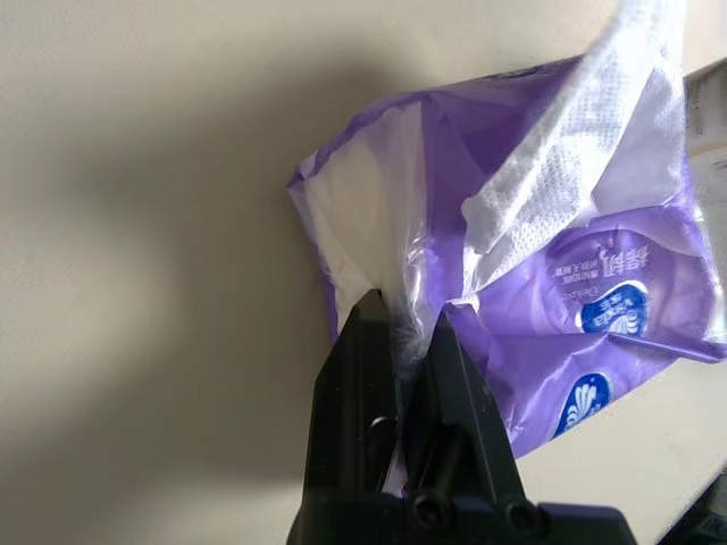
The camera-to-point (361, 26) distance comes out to 5.5 inches.
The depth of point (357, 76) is 5.5 inches.
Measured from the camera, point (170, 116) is 4.3 inches away.
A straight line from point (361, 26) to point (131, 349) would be 4.6 inches long.
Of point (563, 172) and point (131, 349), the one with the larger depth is point (131, 349).
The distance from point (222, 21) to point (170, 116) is 1.2 inches.
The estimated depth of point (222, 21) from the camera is 4.6 inches.
